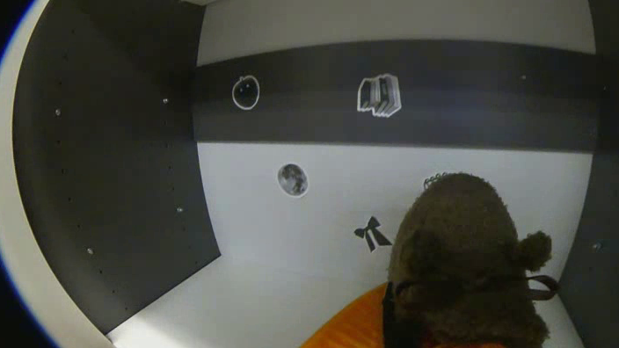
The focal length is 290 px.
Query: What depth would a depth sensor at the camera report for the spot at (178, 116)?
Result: Looks like 355 mm.
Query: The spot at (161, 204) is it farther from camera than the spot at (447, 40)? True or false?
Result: True.
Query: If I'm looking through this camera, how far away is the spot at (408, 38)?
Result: Roughly 236 mm.
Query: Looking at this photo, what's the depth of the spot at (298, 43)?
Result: Depth: 289 mm.
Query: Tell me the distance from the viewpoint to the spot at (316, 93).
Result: The depth is 294 mm.
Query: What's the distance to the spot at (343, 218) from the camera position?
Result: About 319 mm.
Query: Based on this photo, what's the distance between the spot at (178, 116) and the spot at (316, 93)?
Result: My estimate is 203 mm.
